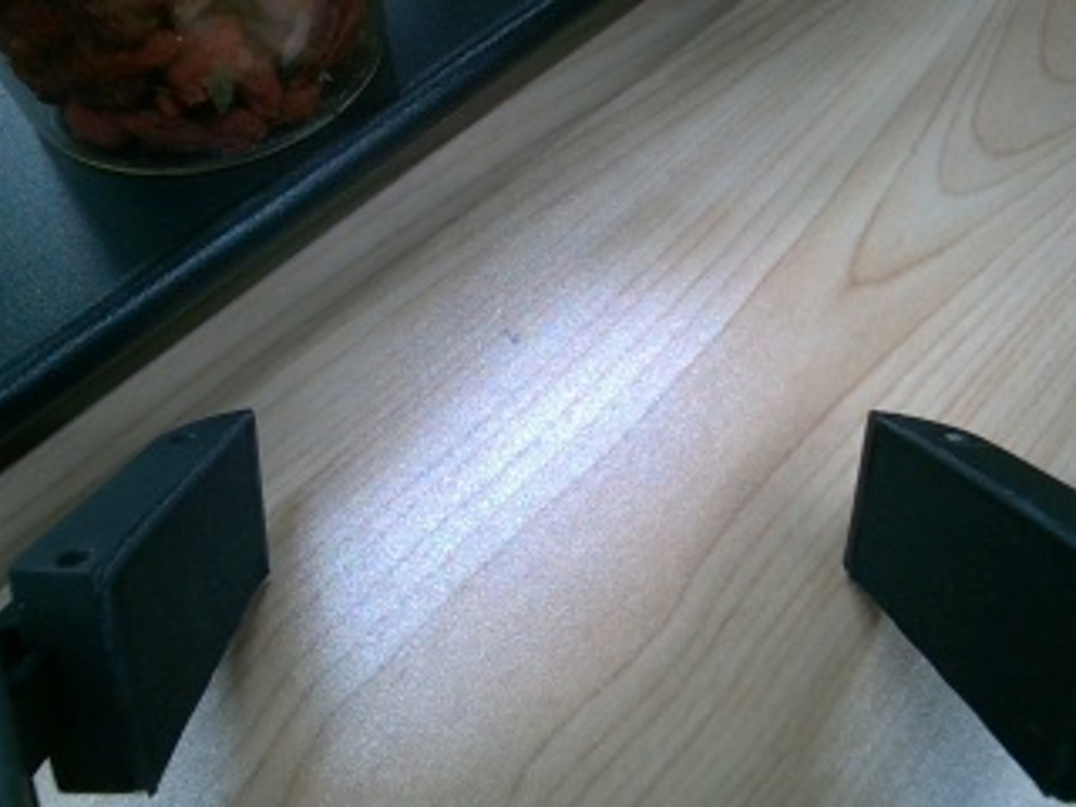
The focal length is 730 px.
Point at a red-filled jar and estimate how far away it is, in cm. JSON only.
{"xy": [163, 85], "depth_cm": 10.6}
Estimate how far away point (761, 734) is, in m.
0.09
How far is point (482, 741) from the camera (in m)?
0.09
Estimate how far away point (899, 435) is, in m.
0.08
